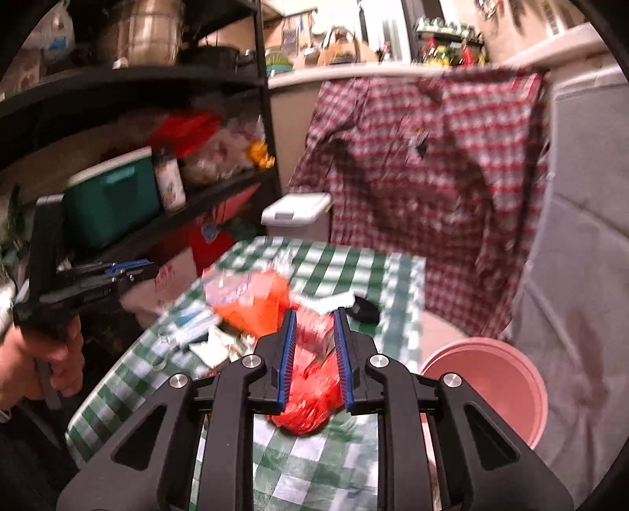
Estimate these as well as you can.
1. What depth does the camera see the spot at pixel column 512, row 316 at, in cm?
About 40.9 cm from the camera.
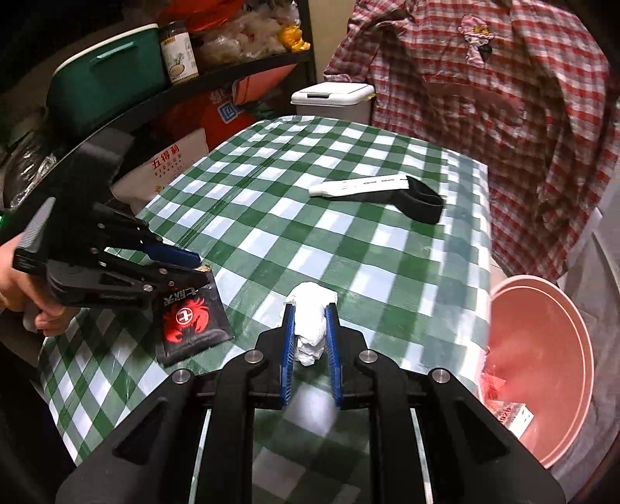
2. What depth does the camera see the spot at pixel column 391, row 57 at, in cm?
About 50.0 cm from the camera.
